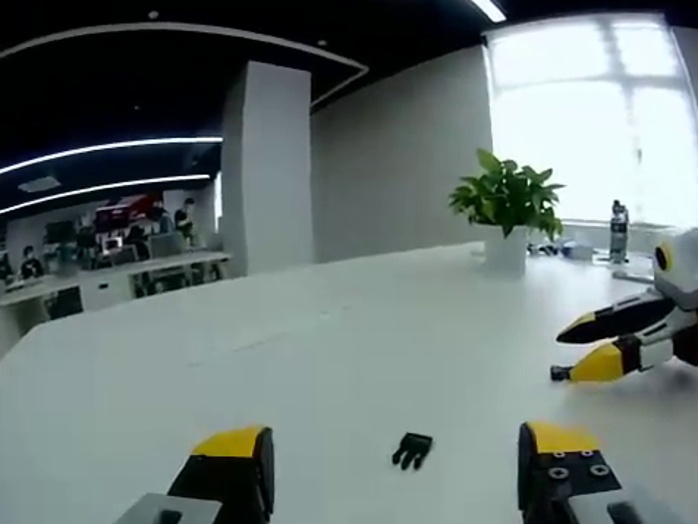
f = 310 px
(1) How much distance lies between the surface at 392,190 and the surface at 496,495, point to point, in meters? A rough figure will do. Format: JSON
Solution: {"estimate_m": 3.2}
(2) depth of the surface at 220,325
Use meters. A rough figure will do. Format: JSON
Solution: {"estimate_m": 0.5}
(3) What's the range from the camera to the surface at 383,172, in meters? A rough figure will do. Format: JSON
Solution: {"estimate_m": 3.2}
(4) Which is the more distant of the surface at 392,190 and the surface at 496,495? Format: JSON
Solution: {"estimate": "surface at 392,190"}
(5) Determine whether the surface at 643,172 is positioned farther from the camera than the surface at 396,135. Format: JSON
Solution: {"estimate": false}
